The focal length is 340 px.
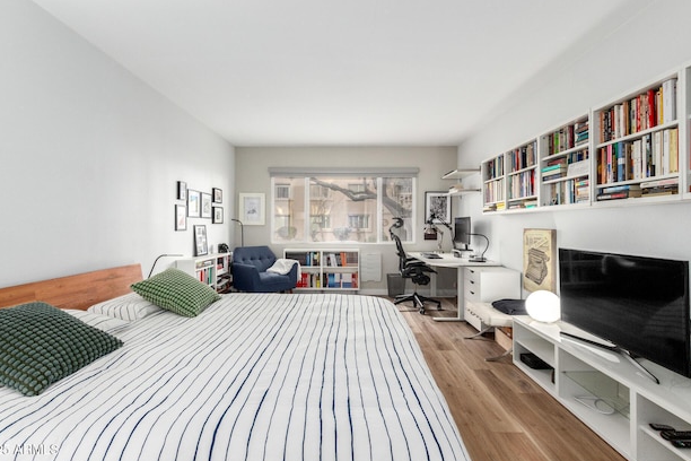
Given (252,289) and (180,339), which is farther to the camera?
(252,289)

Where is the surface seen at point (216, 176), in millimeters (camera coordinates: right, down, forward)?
(-1890, -783, 4948)

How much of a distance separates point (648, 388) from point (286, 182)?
5.14m

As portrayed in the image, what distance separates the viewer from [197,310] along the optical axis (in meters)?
2.38

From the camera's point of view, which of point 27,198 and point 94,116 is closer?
point 27,198

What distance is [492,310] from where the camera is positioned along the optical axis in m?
3.30

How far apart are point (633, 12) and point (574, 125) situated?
0.72 metres

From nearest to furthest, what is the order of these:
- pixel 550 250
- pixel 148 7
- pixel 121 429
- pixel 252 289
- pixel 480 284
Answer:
1. pixel 121 429
2. pixel 148 7
3. pixel 550 250
4. pixel 480 284
5. pixel 252 289

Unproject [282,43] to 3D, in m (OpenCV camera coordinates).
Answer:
(-0.46, -1.37, 2.49)

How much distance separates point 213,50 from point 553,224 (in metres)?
3.18

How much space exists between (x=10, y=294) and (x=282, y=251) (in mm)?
4069

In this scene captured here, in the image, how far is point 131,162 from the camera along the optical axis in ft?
9.77

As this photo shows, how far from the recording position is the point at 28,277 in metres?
1.99

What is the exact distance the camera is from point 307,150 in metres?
5.79

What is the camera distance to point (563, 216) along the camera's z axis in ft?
9.57

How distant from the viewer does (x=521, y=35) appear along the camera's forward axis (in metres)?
2.42

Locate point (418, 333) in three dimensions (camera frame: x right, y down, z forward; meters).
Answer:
(0.80, 1.14, 3.77)

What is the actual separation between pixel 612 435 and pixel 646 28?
7.80 feet

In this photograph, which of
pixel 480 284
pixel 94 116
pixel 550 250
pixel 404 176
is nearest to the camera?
pixel 94 116

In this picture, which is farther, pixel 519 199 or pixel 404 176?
pixel 404 176

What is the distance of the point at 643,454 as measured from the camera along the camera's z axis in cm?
169

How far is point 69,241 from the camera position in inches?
90.3

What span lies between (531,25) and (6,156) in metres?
3.29
